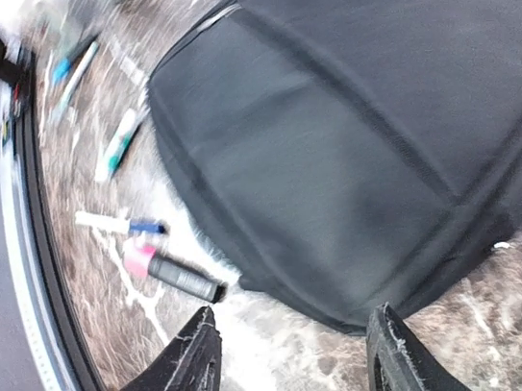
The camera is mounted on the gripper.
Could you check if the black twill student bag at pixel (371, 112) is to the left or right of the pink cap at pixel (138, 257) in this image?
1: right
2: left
1
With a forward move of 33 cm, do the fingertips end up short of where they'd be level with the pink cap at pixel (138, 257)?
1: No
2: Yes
1
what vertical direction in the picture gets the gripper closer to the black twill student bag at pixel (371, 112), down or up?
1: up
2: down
1
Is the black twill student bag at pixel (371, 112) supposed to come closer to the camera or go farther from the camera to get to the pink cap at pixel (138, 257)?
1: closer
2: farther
2
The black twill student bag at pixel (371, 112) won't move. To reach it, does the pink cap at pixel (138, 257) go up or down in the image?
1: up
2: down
1
